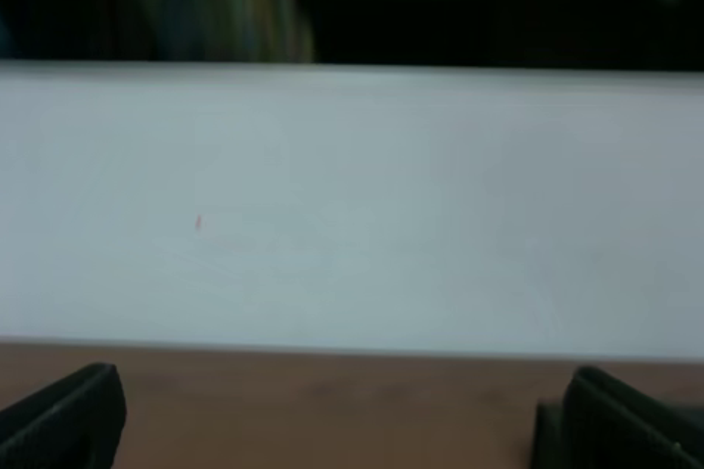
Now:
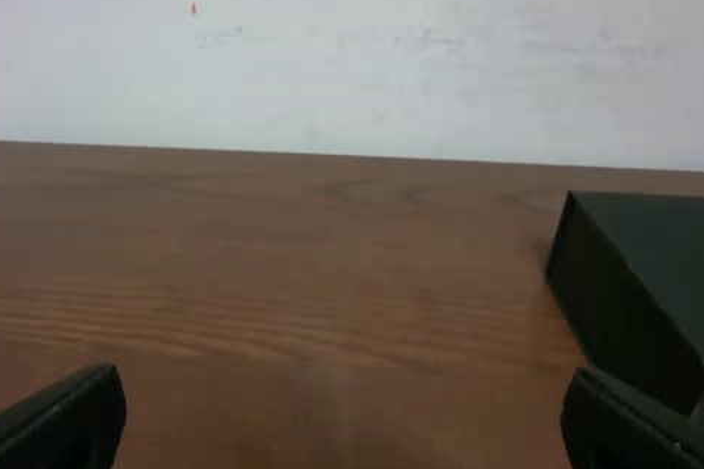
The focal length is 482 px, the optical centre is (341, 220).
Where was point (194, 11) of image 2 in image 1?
[199, 223]
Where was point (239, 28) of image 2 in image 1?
[237, 240]
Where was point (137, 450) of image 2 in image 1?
out of view
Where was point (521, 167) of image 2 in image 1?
[498, 360]
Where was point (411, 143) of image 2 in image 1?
[393, 338]
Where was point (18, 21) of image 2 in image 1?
[41, 233]
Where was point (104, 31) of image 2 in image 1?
[116, 242]
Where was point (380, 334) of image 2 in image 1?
out of view
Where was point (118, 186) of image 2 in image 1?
hidden
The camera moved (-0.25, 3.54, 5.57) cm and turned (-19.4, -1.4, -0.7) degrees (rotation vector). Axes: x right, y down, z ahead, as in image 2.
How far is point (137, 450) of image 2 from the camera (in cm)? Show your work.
In image 1: out of view, so can't triangulate
Estimated depth ≈ 26.4 cm
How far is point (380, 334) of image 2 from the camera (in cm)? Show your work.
In image 1: out of view, so can't triangulate
Estimated depth ≈ 34.8 cm
